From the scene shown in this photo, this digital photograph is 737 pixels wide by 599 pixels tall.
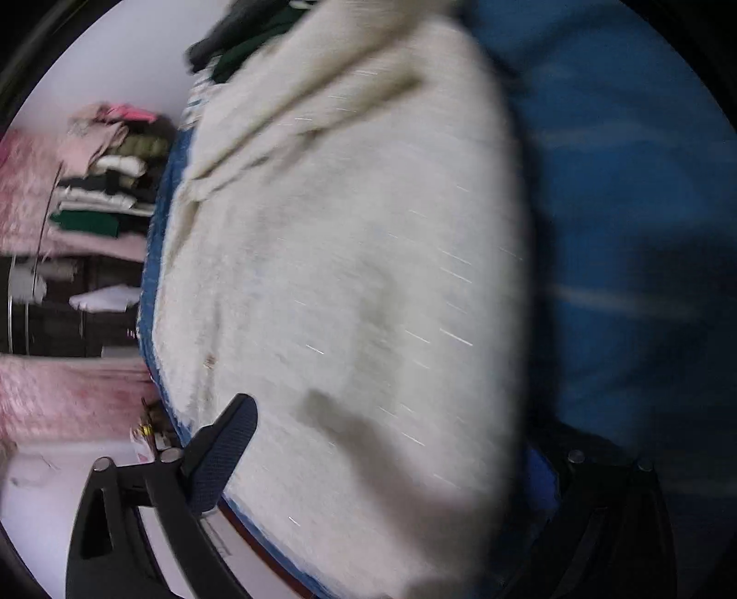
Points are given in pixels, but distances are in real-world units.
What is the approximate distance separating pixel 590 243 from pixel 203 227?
36.4 cm

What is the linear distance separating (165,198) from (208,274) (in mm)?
654

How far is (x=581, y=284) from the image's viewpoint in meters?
0.076

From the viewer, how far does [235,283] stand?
215 mm

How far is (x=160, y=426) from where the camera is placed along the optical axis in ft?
4.797

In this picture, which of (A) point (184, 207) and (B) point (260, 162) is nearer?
(B) point (260, 162)

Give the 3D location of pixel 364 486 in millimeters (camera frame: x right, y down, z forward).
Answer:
(-4, 83, 123)

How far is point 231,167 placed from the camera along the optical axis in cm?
24.5

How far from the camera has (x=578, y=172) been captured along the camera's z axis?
74mm

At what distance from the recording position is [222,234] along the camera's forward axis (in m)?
0.246

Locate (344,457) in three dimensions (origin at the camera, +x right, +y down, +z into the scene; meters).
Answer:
(-0.014, 0.071, 0.132)

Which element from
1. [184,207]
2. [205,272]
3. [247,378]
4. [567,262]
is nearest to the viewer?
[567,262]

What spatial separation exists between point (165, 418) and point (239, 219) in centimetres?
202.3

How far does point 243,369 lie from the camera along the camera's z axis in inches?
7.86

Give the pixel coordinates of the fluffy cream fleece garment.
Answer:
(349, 276)

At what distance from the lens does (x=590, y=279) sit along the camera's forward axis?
0.074 meters

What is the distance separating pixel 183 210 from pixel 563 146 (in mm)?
458
